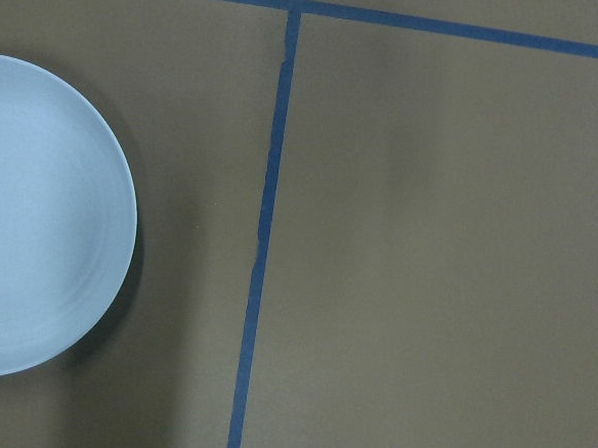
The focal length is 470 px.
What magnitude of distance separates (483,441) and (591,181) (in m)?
0.224

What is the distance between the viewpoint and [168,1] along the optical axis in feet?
1.183

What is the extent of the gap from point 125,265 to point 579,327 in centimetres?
35.8

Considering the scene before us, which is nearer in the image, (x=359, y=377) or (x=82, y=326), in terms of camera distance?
(x=82, y=326)

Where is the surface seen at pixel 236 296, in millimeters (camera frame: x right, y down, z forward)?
(-49, 56, 365)

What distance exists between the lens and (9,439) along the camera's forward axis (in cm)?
35.6

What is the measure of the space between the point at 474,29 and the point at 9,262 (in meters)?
0.401

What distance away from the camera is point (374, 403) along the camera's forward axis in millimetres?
372

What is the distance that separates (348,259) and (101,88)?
0.230m

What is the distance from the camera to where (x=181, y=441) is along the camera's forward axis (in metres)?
0.363

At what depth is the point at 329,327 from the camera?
370 millimetres

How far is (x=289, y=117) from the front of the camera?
366 mm

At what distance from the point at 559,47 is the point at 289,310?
298 millimetres

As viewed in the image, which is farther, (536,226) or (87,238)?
(536,226)

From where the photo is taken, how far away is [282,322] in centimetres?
36.8

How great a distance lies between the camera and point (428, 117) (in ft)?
1.224

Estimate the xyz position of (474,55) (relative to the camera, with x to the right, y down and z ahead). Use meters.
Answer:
(0.138, -0.132, 0.375)

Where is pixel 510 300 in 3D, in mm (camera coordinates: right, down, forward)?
(168, 61, 378)

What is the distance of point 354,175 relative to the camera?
37.0 cm

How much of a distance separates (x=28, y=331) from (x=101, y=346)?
5.4 centimetres
